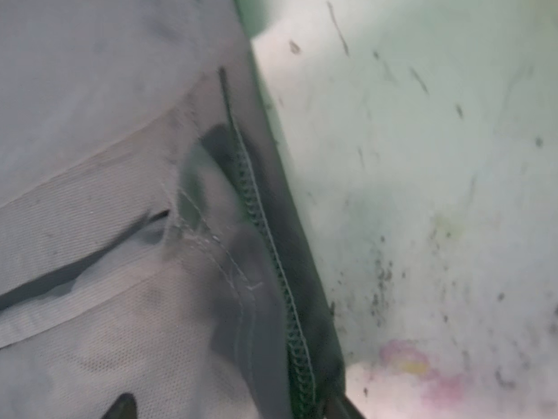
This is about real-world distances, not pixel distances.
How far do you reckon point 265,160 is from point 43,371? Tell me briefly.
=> roughly 129 mm
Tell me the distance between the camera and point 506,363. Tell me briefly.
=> 107 mm or so.
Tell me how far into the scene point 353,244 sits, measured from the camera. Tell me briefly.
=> I'd estimate 114 mm.
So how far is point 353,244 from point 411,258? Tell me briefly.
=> Just about 18 mm.
